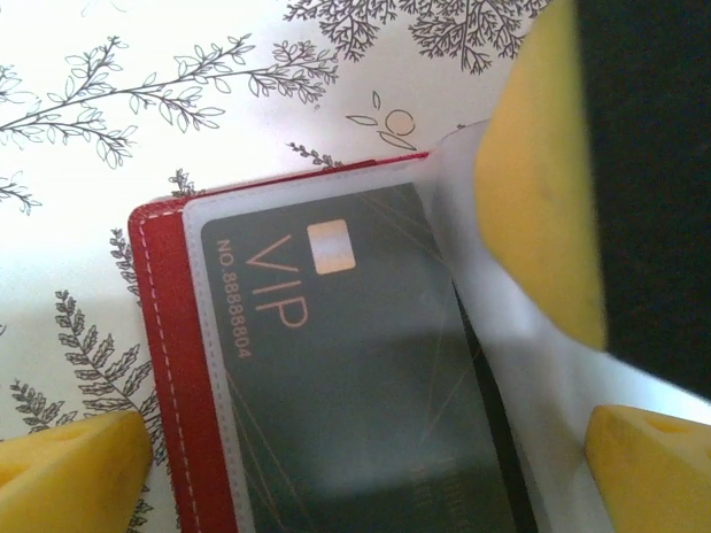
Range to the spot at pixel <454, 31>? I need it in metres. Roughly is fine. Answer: 0.12 meters
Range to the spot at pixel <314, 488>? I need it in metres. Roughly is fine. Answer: 0.09 meters
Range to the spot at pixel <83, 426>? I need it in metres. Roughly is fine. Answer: 0.08 meters
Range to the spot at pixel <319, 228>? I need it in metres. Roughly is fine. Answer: 0.10 meters
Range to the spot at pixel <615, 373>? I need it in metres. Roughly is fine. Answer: 0.10 meters
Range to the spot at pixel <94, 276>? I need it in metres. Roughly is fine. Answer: 0.10 meters
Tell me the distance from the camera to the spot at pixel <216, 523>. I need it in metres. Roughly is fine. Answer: 0.09 meters
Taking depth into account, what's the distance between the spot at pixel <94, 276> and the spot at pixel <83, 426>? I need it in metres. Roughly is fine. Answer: 0.03 meters
